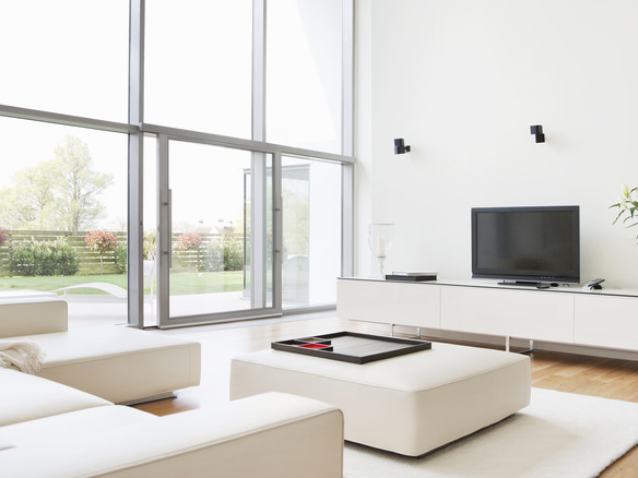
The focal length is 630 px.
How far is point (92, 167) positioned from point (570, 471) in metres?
4.48

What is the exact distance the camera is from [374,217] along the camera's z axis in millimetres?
6114

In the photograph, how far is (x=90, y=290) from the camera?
533 cm

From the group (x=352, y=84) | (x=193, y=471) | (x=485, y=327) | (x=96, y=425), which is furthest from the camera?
(x=352, y=84)

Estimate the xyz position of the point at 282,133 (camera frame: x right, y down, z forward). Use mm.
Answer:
(-397, -1153, 6883)

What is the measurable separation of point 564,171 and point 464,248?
42.1 inches

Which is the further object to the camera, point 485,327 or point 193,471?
point 485,327

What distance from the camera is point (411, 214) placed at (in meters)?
5.82

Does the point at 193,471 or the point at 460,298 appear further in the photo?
the point at 460,298

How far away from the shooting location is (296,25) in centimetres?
706

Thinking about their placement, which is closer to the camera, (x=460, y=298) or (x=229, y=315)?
(x=460, y=298)

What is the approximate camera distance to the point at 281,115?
690 cm

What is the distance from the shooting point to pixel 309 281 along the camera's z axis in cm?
714

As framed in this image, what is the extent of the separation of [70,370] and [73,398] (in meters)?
0.77

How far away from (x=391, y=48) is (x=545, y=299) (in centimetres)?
304

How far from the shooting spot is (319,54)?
7.30 metres

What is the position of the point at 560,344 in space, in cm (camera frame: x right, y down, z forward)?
(187, 81, 475)

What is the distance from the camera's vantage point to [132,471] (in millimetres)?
1113

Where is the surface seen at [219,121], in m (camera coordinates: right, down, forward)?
(-0.99, -1.17, 6.28)

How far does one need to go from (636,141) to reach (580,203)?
590mm

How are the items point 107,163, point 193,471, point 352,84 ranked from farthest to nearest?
point 352,84 → point 107,163 → point 193,471

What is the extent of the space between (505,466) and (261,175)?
16.0 ft

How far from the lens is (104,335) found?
10.5 feet
